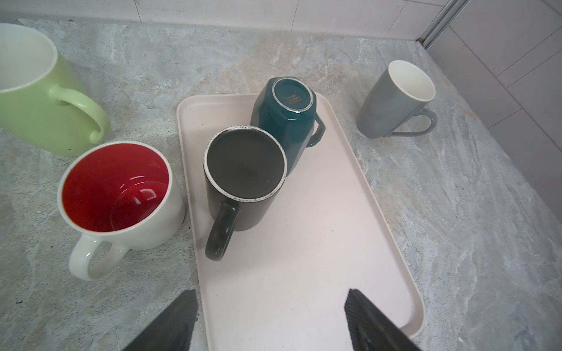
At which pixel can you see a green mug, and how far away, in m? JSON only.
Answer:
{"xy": [39, 100], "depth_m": 0.172}

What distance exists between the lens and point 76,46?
31.2 cm

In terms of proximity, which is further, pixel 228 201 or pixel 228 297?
pixel 228 297

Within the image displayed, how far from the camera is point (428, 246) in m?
0.306

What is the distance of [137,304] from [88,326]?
0.042 meters

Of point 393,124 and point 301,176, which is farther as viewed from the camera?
point 393,124

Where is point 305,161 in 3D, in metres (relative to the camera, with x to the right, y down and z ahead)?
(0.051, -0.033, 0.315)

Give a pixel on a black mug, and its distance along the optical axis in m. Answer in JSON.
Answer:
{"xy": [243, 179], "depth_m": 0.176}

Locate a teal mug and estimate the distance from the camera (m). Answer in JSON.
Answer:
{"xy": [284, 121], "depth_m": 0.202}

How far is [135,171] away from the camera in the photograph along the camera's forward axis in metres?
0.213

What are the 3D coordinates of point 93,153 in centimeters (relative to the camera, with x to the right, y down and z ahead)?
(-15.9, -2.6, 17.4)

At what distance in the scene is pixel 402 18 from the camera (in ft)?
1.750

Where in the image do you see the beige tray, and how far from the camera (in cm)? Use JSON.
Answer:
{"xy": [303, 258], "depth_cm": 25.4}

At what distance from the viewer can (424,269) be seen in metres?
0.288

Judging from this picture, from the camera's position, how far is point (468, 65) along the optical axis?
1.800 feet

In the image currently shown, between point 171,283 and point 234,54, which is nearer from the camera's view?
point 171,283

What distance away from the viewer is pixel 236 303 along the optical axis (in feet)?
0.715

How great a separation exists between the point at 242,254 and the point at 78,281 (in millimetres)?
166

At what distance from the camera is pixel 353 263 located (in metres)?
0.265

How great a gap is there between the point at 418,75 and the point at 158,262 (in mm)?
472

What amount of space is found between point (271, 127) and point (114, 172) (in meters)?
0.167
